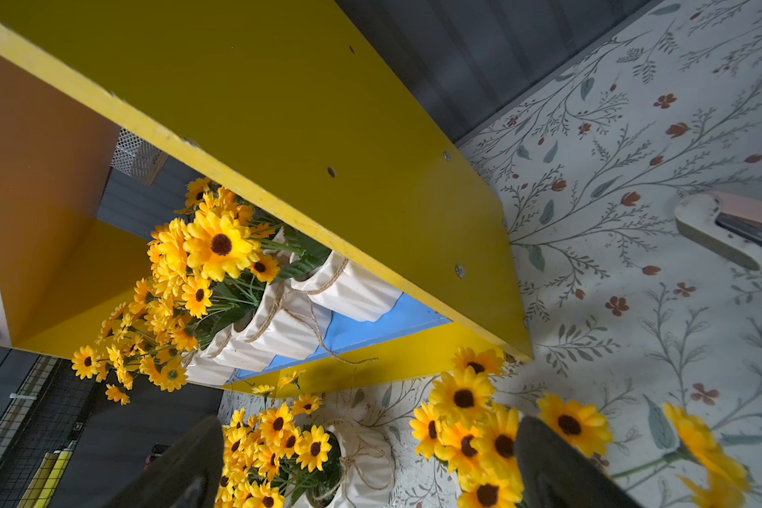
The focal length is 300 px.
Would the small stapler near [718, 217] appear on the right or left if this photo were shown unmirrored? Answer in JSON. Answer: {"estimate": "right"}
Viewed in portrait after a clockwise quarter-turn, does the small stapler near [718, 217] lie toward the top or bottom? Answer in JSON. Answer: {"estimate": "bottom"}
